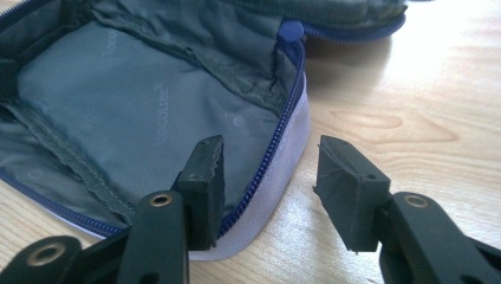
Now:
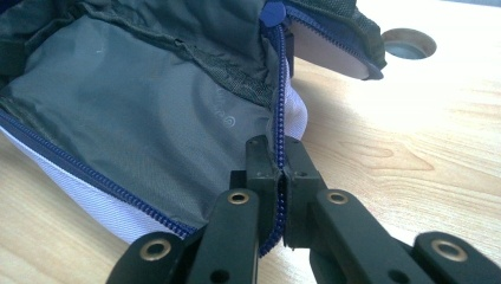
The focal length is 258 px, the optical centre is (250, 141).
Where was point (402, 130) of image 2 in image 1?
[412, 91]
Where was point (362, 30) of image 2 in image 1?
moved
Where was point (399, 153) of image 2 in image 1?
[411, 121]
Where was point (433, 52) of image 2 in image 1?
out of view
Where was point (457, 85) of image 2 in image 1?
[484, 28]
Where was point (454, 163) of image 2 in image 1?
[485, 130]
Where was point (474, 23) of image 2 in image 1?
out of view
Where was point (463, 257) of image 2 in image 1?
on the gripper
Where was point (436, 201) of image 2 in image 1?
[463, 182]
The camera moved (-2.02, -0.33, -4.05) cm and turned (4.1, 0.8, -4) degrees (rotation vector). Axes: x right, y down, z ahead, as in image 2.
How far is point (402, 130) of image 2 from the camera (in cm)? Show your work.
Match in image 1: (412, 91)
Lens distortion: small
Corrected for the turn = (412, 91) rotated by (-4.1, -0.8, 4) degrees = (408, 121)
Parallax in y = 121 - 130 = -9 px, too small to triangulate
Depth by eye ≈ 18.6 cm
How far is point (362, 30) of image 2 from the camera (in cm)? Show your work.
Match in image 1: it moved, so can't triangulate
Depth by eye ≈ 13.3 cm
